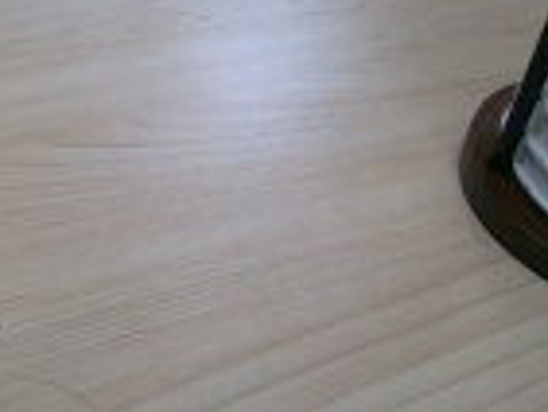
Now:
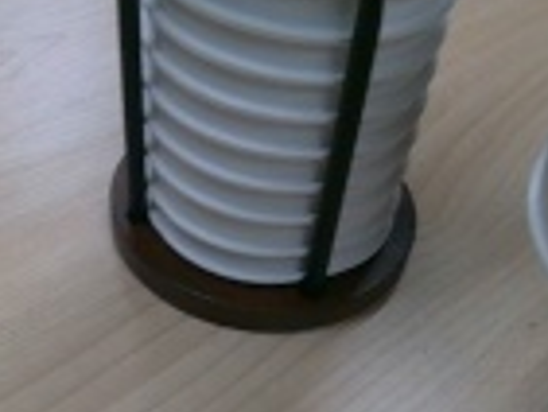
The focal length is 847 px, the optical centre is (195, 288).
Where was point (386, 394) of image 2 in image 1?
out of view
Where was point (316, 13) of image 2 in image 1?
out of view
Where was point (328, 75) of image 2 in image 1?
out of view
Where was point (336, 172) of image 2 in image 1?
out of view
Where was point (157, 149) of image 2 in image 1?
out of view
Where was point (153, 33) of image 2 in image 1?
out of view
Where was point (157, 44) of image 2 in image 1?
out of view
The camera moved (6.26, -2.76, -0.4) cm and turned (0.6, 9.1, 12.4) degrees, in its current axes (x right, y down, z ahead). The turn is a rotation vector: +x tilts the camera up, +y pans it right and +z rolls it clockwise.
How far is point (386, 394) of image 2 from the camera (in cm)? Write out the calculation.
Match in image 1: out of view, so can't triangulate
Estimated depth: about 25.7 cm
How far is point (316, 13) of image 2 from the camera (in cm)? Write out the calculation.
Match in image 1: out of view, so can't triangulate
Estimated depth: about 20.1 cm
